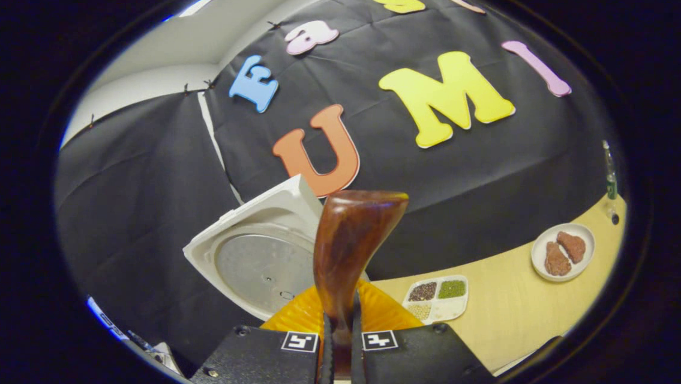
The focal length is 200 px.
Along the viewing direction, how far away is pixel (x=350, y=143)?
Approximately 57.1 cm.
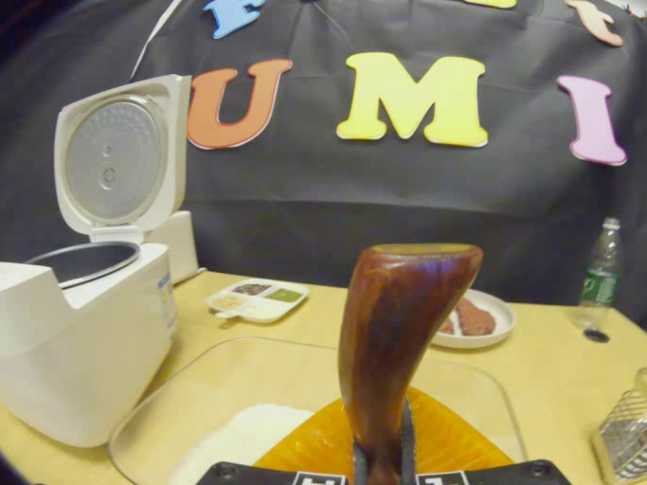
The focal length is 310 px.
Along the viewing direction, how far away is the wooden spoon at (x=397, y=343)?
Approximately 6.9 cm.
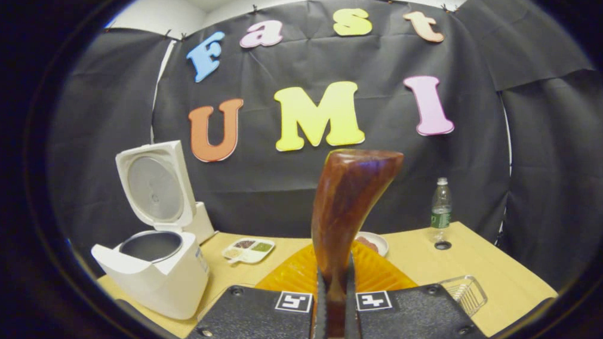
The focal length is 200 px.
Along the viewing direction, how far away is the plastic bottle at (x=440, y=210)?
Approximately 44.5 cm.
